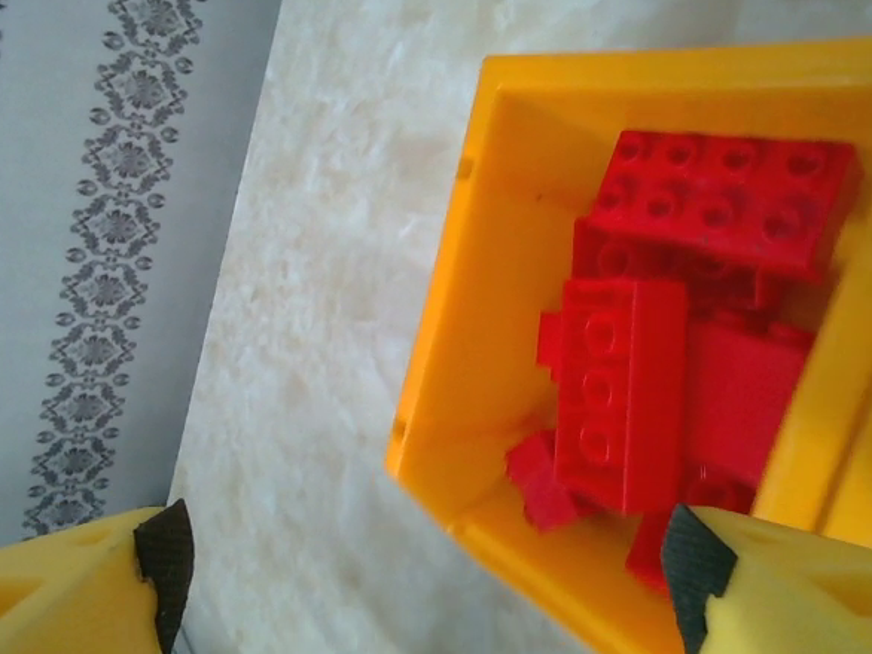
Quick one, camera's view: which side of the red lego located at (761, 204) is farther from the gripper, right or left?

right

Suppose a toy car drives from the red lego located at (761, 204) straight to the photo's left side. Does it have to cross the middle of the photo?

yes

